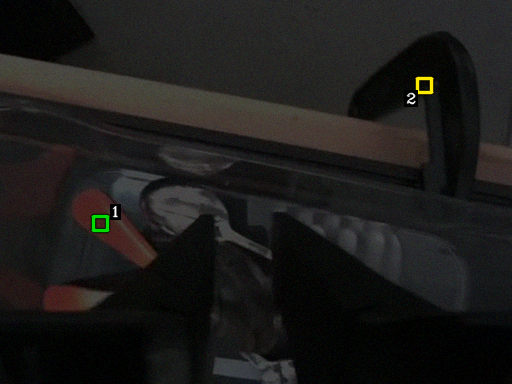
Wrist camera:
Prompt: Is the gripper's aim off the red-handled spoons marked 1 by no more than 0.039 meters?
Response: nope

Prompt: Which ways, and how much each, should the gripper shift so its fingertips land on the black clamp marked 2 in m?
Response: Relative to the gripper's fingertips, the black clamp marked 2 is positioned 0.109 meters to the right, 0.019 meters up and 0.122 meters forward.

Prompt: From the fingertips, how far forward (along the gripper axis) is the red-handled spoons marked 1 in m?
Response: The red-handled spoons marked 1 lies ahead of the gripper tips, along the gripper axis, by 0.107 meters.

